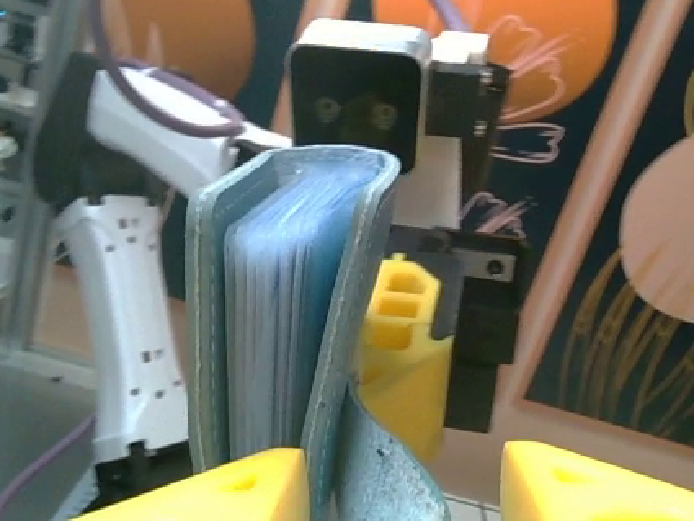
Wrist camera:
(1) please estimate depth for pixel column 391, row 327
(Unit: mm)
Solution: It's 167mm away.
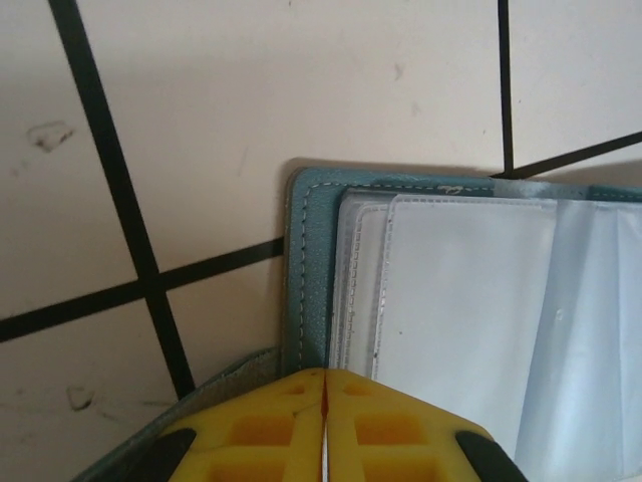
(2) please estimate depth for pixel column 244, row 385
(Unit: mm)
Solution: It's 88mm away.
